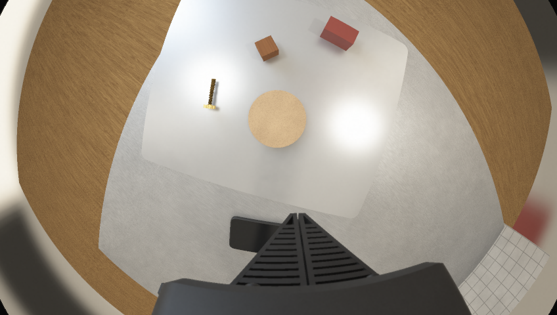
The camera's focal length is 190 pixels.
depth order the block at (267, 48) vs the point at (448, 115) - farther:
point at (448, 115)
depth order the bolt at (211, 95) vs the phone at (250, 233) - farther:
phone
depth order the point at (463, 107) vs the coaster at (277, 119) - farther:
point at (463, 107)
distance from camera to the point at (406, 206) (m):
0.326
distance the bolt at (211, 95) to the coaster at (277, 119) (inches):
4.3
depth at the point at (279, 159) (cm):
30.7
